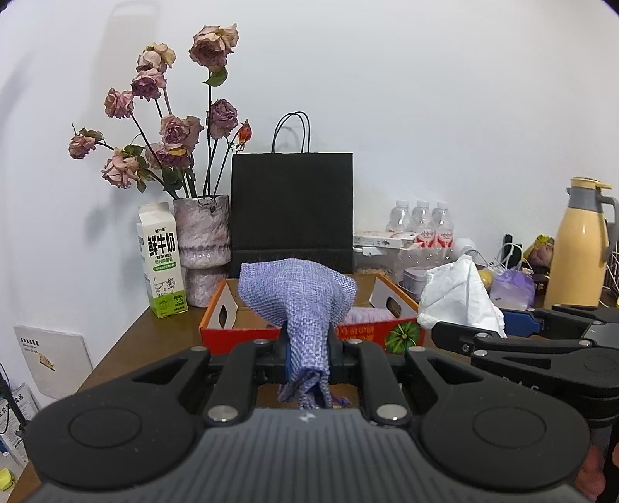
The distance from the camera to the orange box near (371, 332) comes out to 38.8 cm.
The surface at (100, 134) lies at roughly 45.2 cm from the camera.
In this image, the depth of the surface at (546, 179) is roughly 74.8 cm.
In the depth comparison of the surface at (503, 173) and the surface at (506, 278), the closer one is the surface at (506, 278).
The camera sees the surface at (387, 195) at a depth of 70.9 cm.
The surface at (65, 228) lies at roughly 62.5 cm from the camera.
